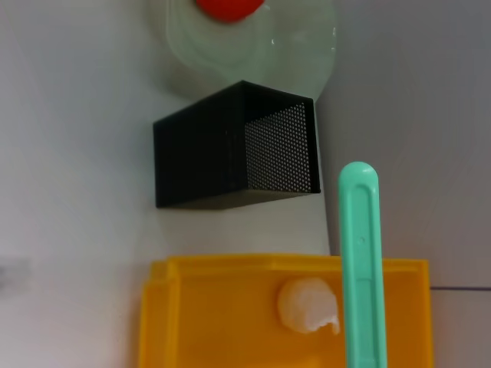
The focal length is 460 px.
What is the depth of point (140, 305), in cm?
35.0
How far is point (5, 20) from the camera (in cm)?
31.7
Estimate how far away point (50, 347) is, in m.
0.303
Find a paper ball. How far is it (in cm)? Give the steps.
Pixel: (308, 304)
Edge pixels: (277, 306), (337, 306)
Size in pixels = 337 - 277 = 60 px
True size ≈ 5.6 cm
Distance = focal length × true size / size in pixels = 460 × 5.6 / 60 = 42.9 cm
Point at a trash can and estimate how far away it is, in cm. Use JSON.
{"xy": [231, 307], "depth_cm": 40.2}
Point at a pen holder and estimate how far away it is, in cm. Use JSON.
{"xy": [238, 146], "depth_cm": 29.2}
